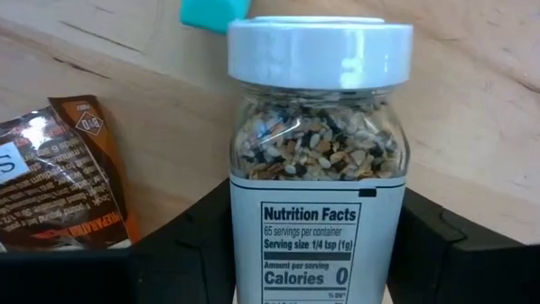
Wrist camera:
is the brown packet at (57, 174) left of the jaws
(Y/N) Y
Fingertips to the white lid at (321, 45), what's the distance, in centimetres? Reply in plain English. The distance from the fingertips to the white lid at (321, 45) is 7 cm.
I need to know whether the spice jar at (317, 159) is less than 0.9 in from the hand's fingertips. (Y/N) N
